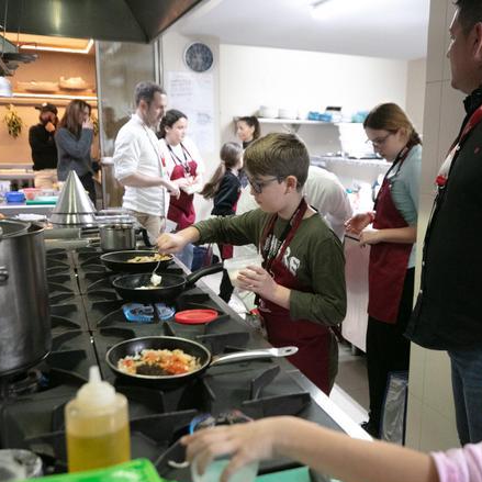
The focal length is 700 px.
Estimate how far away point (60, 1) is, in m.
2.54
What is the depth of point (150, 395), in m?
1.42
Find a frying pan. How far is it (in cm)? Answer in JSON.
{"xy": [188, 349], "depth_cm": 163.4}
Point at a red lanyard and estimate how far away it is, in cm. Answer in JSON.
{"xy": [480, 118], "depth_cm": 189.7}
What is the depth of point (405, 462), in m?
1.04
